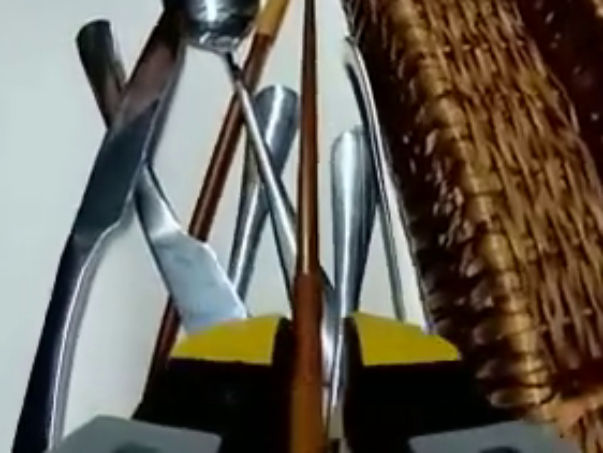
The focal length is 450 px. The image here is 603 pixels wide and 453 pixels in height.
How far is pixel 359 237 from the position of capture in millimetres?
150

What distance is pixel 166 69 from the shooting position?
0.550 ft

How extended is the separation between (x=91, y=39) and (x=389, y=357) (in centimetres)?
17.8

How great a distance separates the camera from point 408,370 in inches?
3.58

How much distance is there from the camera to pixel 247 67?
17.4 centimetres

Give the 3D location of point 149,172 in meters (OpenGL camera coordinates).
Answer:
(-0.054, 0.017, -0.154)

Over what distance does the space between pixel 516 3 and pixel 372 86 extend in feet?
0.309

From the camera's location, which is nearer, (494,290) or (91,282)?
(494,290)

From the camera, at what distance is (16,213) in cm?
14.5

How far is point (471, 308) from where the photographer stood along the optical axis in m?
0.108

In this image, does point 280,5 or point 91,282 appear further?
point 280,5

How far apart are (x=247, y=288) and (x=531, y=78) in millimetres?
142

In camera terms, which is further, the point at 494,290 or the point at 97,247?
the point at 97,247

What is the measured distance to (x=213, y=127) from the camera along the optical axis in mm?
166

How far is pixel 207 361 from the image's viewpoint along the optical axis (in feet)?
0.313

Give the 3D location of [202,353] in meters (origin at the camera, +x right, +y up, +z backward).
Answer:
(-0.022, -0.029, -0.099)

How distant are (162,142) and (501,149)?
0.127 m

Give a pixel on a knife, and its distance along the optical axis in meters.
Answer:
(104, 226), 0.144 meters
